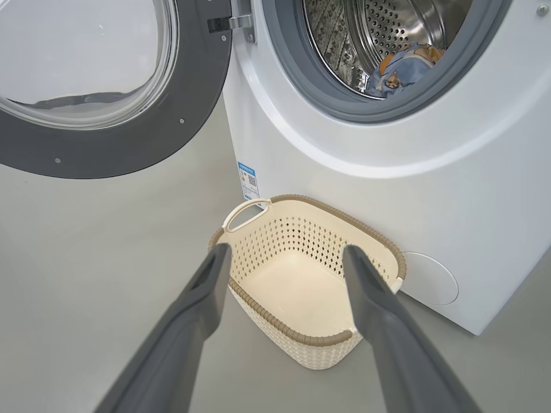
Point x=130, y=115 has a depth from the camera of 17 in.
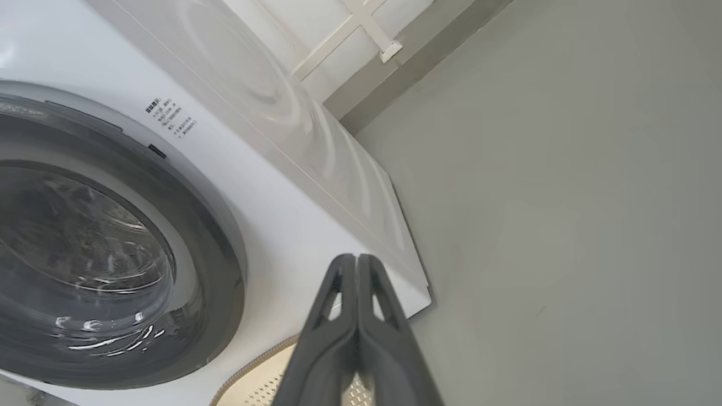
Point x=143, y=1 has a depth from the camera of 17 in.
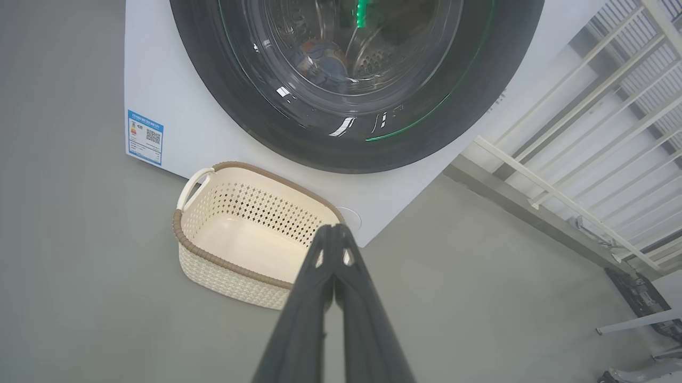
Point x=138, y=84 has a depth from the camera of 17 in.
